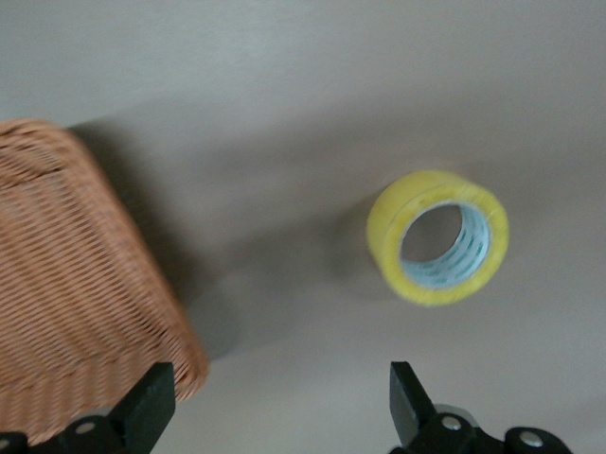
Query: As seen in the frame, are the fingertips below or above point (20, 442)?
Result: The fingertips appear above point (20, 442) in the frame.
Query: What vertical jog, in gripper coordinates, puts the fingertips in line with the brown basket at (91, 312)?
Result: It's 29 millimeters down.
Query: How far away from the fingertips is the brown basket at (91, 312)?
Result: The brown basket at (91, 312) is 258 millimeters away.
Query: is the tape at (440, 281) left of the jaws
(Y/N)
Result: N.
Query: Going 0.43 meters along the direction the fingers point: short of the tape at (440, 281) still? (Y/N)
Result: N.
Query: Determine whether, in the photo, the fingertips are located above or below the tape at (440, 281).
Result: In the photo, the fingertips are below the tape at (440, 281).
